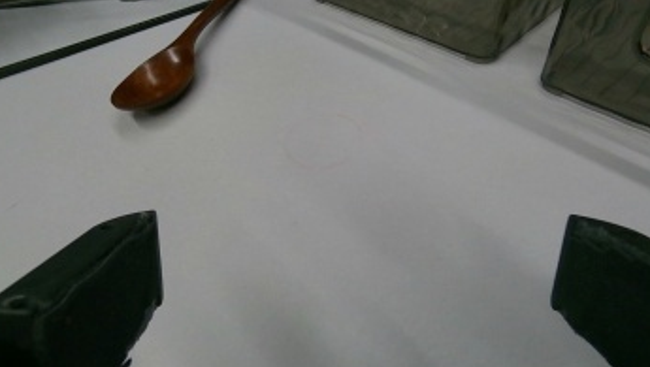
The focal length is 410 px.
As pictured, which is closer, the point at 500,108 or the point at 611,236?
the point at 611,236

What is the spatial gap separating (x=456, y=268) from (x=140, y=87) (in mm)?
202

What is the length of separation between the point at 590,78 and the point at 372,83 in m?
0.103

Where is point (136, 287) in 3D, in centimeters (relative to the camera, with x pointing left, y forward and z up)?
(3.3, 7.1, -1.8)

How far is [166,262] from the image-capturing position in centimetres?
17.4

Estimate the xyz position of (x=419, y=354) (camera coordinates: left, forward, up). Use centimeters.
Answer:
(-3.1, 13.6, -5.7)

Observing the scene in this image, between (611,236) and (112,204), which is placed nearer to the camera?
(611,236)

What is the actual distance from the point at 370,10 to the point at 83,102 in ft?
0.639

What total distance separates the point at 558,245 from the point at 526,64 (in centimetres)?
11.2

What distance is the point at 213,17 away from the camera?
29.4cm

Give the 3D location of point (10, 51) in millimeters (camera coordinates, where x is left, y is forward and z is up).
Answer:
(252, 321, 106)

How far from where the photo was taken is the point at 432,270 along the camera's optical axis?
0.155 m

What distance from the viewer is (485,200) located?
0.171m

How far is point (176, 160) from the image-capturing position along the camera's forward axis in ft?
0.700

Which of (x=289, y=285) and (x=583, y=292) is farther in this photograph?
(x=289, y=285)

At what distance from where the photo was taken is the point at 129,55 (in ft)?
0.948

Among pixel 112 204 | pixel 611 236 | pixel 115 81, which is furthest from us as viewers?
pixel 115 81

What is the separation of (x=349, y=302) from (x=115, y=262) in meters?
0.101

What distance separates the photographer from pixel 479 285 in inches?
5.84

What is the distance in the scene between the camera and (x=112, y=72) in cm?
27.9

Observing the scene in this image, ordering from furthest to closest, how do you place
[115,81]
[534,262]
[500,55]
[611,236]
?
1. [115,81]
2. [500,55]
3. [534,262]
4. [611,236]

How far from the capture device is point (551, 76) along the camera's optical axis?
0.204 meters

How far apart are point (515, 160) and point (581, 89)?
5.2cm
